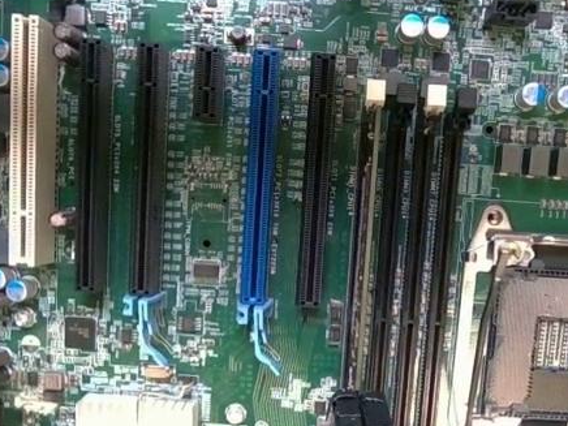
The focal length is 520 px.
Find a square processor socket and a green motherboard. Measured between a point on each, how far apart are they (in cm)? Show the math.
Square processor socket: at (551, 369), depth ≈ 19.6 cm
Green motherboard: at (547, 172), depth ≈ 18.4 cm
Difference across the image ≈ 7.4 cm
Depth difference = 19.6 - 18.4 = 1.2 cm
Total distance = sqrt(difference across the image^2 + depth difference^2) = sqrt(7.4^2 + 1.2^2) = 7.5 cm
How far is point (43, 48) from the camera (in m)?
0.173
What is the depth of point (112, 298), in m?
0.194
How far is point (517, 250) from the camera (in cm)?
18.8
